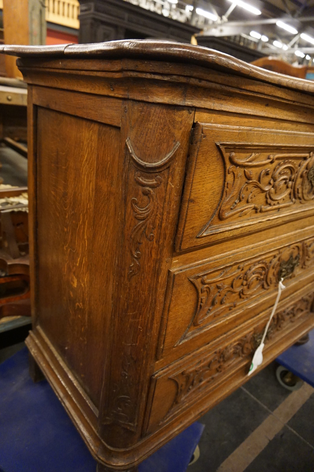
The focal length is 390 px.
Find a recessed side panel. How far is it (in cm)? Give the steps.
Position in the image: (77, 239)
Opposite edges: (74, 116), (96, 404)
Size in pixels = √((96 - 74)² + (404 - 116)²) = 289 px
Actual size ≈ 57.8 cm
Depth = focal length · actual size / size in pixels = 390 · 57.8 / 289 = 78.0 cm
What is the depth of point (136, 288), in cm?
63.8
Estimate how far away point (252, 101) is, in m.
0.610
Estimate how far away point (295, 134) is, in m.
0.728
